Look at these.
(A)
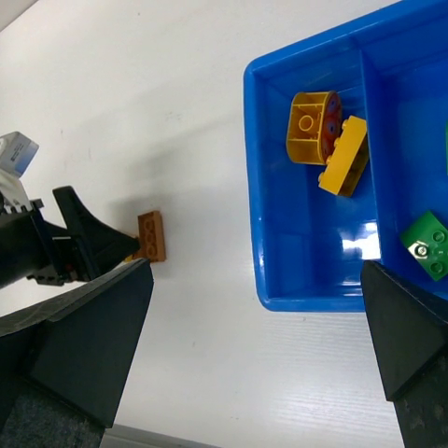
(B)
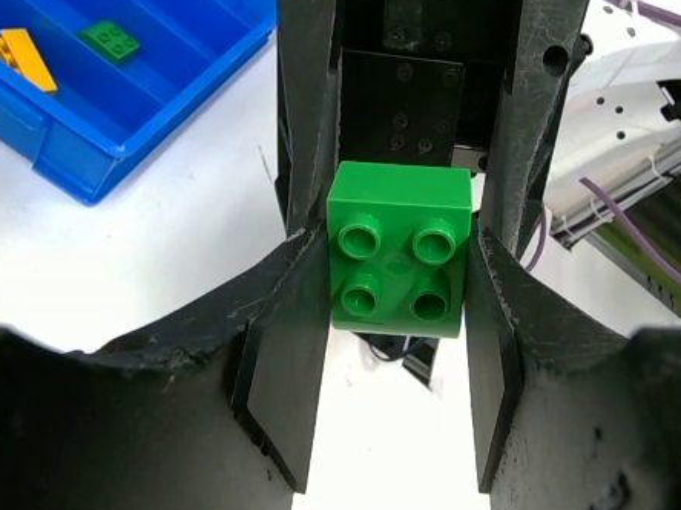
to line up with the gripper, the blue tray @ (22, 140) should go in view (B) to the right.
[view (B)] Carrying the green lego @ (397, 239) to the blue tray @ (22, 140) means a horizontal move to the left in the frame.
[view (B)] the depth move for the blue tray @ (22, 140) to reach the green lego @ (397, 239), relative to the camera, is closer
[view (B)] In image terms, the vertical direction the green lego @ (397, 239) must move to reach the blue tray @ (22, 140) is up.
